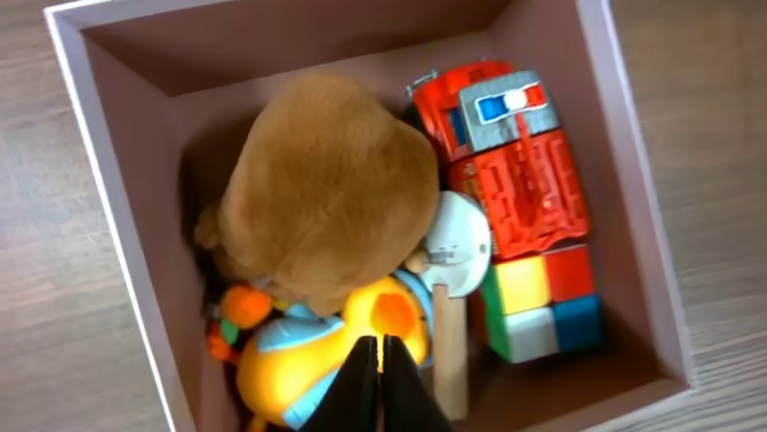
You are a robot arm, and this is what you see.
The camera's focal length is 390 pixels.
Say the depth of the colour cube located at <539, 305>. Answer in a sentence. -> Relative to the camera, the colour cube located at <539, 305> sits at a depth of 7.1 inches.
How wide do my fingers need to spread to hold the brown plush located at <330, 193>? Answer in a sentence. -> The brown plush located at <330, 193> is approximately 3.4 inches in width.
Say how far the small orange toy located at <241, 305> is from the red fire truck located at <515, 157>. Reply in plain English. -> Straight-line distance, the small orange toy located at <241, 305> to the red fire truck located at <515, 157>: 5.4 inches.
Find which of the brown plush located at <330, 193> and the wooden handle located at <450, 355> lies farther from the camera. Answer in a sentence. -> From the camera's viewpoint, the farther of the brown plush located at <330, 193> and the wooden handle located at <450, 355> is the wooden handle.
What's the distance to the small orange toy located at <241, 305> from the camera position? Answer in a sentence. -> The distance from the camera to the small orange toy located at <241, 305> is 6.9 inches.
